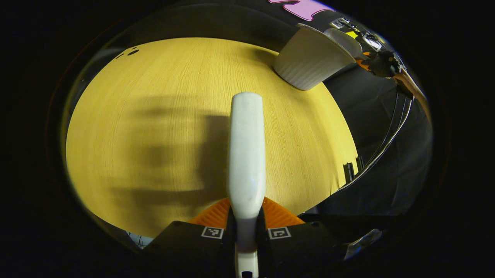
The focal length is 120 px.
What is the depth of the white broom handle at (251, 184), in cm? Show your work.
True size ≈ 3.1 cm
Edge pixels: (227, 184), (265, 184)
Size in pixels = 265 - 227 = 38 px
Depth = focal length * true size / size in pixels = 120 * 3.1 / 38 = 9.8 cm
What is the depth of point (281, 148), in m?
0.22
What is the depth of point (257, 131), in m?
0.11
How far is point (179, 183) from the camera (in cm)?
13.8
